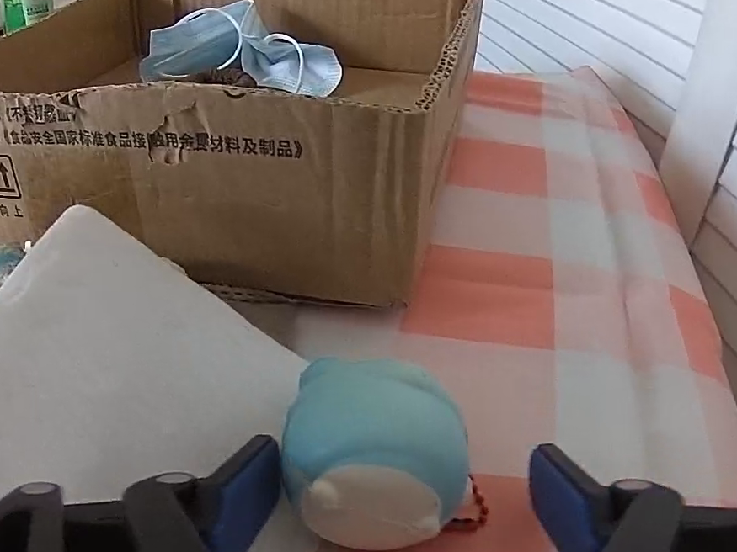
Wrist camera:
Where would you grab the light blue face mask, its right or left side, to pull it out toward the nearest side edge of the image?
left
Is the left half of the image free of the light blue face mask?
no
